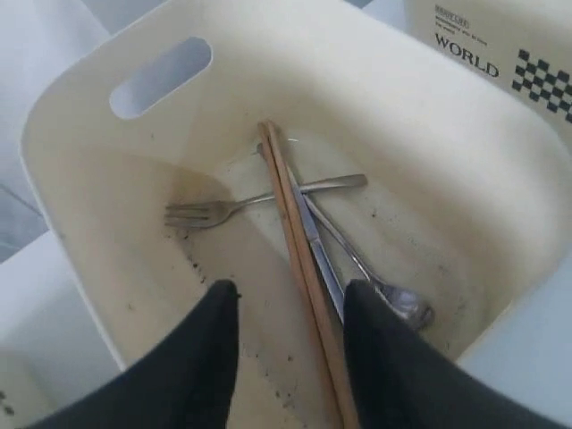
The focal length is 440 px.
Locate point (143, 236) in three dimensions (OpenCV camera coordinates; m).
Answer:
(-0.098, 0.029, 0.305)

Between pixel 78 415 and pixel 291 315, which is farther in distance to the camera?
pixel 291 315

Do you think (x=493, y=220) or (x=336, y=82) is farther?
(x=336, y=82)

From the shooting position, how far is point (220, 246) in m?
0.338

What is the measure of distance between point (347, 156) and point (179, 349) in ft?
0.888

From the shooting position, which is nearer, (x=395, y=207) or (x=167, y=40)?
(x=167, y=40)

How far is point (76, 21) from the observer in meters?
0.352

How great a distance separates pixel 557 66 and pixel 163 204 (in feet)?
0.904

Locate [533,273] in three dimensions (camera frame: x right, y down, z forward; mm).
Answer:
(97, 31, 173)

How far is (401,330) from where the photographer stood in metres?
0.090

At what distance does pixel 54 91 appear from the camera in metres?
0.255

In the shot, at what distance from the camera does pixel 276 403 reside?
274 mm

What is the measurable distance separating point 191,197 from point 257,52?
12.8 cm

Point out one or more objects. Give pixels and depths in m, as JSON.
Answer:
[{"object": "wooden chopsticks", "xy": [288, 215], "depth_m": 0.326}, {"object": "knife", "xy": [315, 241], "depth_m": 0.309}, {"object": "spoon", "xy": [406, 307], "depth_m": 0.276}, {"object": "steel fork", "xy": [215, 213], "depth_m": 0.350}]

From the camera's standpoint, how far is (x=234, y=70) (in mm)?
316

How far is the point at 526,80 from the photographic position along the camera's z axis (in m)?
0.270

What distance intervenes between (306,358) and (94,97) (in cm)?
21.0

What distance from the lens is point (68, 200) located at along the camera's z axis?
0.224 meters
